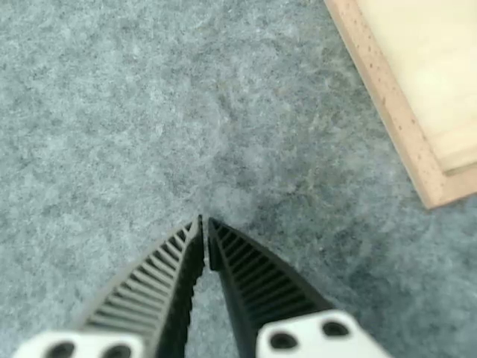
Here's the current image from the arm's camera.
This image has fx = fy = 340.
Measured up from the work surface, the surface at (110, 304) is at 5 centimeters.
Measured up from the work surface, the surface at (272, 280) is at 4 centimeters.
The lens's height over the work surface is 14 centimeters.
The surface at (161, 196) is 0 centimeters above the work surface.
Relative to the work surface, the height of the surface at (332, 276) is 0 centimeters.
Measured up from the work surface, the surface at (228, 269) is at 4 centimeters.
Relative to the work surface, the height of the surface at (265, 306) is 5 centimeters.
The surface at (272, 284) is 4 centimeters above the work surface.
